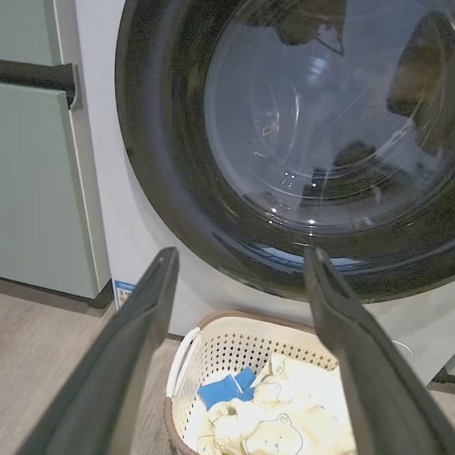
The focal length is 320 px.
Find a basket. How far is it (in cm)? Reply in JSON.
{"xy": [233, 343], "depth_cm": 57.2}
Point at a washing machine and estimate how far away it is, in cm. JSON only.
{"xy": [374, 119], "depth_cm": 37.4}
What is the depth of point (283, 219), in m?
0.47
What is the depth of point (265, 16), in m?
0.33
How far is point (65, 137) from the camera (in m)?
0.44
